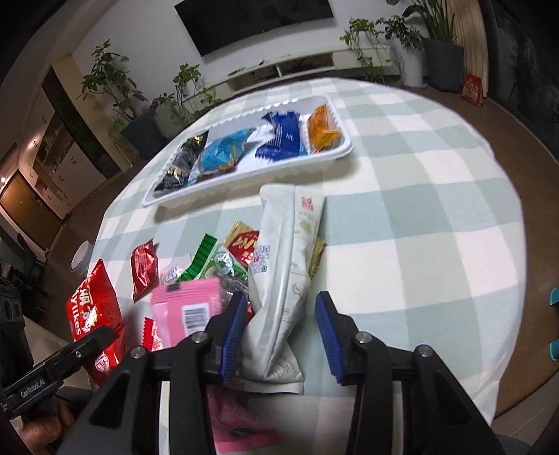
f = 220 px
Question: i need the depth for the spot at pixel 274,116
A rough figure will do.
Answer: 245 millimeters.

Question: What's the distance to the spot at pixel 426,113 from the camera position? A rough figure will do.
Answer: 218 millimeters.

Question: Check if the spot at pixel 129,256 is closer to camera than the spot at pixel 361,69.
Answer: Yes.

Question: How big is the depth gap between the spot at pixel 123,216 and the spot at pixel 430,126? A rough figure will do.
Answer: 125 millimeters.

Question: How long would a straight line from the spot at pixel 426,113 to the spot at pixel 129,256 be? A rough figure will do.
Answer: 471 millimeters.

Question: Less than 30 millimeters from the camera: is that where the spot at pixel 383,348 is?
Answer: No.

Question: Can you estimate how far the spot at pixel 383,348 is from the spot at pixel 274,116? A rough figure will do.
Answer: 275 millimeters.

